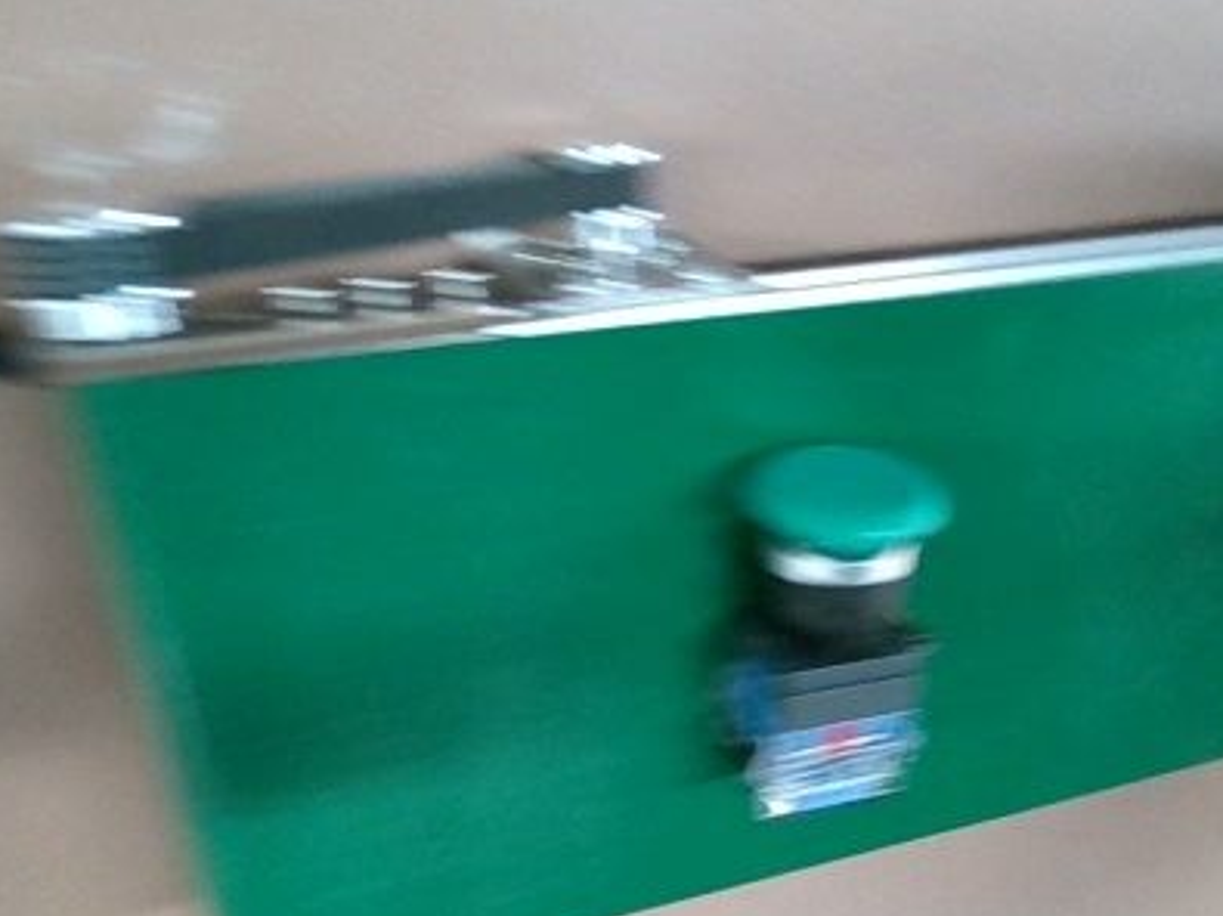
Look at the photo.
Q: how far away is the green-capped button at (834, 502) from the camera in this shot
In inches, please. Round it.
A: 10
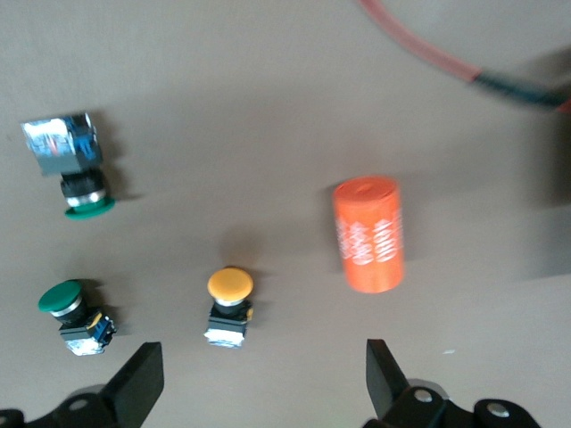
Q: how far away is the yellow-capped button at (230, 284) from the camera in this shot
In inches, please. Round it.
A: 12
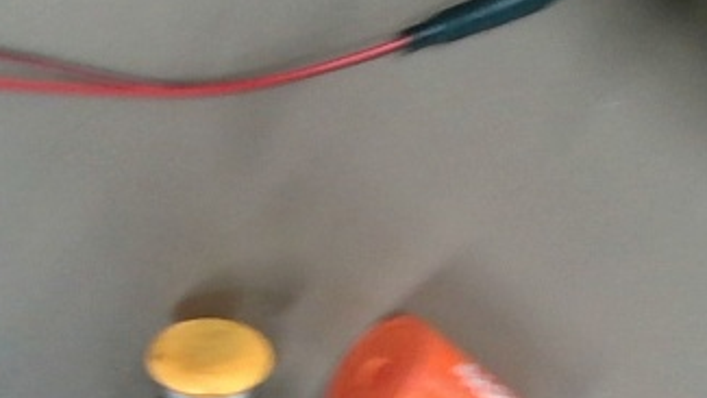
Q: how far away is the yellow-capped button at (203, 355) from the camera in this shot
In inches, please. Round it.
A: 10
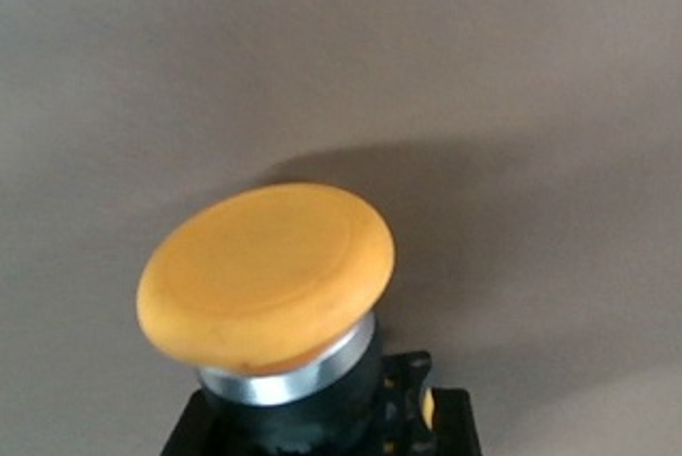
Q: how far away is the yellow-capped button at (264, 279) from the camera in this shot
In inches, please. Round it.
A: 5
